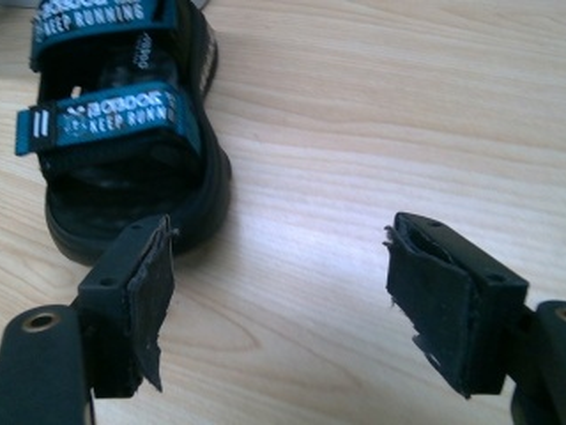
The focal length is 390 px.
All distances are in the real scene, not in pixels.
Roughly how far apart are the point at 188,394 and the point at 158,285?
0.258 feet

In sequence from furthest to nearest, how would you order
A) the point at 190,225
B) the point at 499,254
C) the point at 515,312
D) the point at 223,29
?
the point at 223,29 → the point at 499,254 → the point at 190,225 → the point at 515,312

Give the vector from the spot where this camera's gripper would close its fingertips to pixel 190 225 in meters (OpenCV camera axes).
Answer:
(-0.034, -0.001, 0.030)

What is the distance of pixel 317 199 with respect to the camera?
18.6 cm

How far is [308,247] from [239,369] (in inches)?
2.32

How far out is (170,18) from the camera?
0.15m

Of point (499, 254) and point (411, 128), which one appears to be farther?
point (411, 128)

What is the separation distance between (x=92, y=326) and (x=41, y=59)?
5.52 inches

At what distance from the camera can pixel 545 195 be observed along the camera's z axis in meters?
0.18

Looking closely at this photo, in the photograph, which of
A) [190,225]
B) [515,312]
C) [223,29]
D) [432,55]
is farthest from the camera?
[223,29]

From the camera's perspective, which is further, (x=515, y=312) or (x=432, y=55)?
(x=432, y=55)

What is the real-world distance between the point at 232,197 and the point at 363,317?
0.08 metres

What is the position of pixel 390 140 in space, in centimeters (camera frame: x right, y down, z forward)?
(5.4, -3.7, 20.2)

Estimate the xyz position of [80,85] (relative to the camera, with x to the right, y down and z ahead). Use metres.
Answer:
(-0.104, -0.065, 0.189)

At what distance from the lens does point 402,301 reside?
0.10 meters

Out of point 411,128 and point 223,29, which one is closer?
point 411,128

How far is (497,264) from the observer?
0.08m

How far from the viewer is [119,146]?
14.0cm

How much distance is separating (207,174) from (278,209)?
0.04 meters

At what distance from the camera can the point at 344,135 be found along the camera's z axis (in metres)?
0.21

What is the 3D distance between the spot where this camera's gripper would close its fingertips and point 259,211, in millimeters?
72

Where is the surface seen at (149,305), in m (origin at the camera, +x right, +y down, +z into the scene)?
(-0.028, 0.019, 0.078)

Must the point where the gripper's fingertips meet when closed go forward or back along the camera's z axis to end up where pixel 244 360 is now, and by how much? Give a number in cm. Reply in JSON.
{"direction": "forward", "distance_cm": 3.6}

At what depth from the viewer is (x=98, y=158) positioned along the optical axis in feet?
0.47

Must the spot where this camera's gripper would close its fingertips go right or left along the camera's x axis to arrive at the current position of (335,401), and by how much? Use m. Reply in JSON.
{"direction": "right", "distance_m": 0.020}

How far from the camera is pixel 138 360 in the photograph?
69 millimetres
